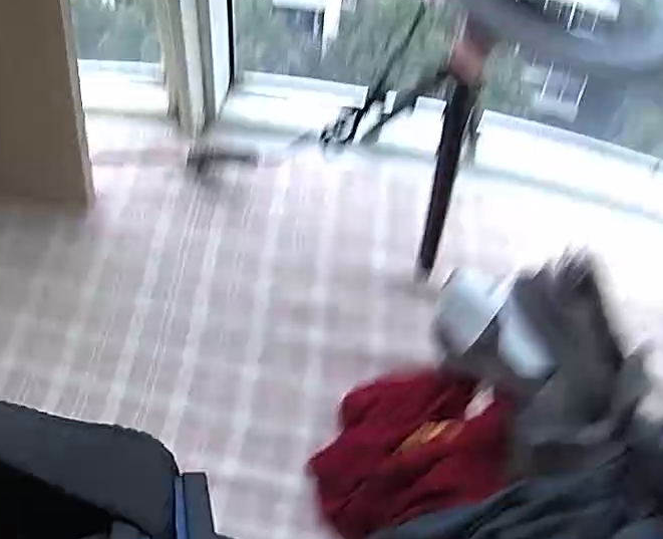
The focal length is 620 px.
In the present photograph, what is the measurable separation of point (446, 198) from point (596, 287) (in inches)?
5.96

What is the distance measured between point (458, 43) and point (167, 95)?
1.109 feet

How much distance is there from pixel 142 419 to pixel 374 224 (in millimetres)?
276

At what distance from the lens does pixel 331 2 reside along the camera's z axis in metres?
0.571

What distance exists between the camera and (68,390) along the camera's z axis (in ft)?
1.474

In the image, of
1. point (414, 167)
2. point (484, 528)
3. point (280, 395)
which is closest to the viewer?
point (484, 528)

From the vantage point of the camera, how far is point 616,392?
36.2 centimetres

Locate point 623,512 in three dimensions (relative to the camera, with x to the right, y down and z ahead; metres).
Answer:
(0.187, 0.136, 0.328)

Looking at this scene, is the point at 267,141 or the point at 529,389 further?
the point at 267,141

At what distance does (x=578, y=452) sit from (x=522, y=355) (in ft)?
0.251

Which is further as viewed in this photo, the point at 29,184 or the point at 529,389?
the point at 29,184

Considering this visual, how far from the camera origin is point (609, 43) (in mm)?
354

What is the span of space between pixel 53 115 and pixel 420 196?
35.2cm

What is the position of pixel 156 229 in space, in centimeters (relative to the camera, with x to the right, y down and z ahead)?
(-15.8, -3.8, 55.2)

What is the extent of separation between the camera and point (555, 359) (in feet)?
1.297

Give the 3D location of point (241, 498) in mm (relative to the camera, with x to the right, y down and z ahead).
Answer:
(-60, 163, 420)

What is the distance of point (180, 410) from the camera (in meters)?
0.453

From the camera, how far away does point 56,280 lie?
1.668 ft

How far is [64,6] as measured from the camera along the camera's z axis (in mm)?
415

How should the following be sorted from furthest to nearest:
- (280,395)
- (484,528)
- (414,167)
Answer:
(414,167) → (280,395) → (484,528)

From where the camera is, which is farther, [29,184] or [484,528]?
[29,184]

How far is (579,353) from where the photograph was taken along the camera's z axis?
0.395 meters

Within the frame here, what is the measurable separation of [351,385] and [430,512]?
0.137 m
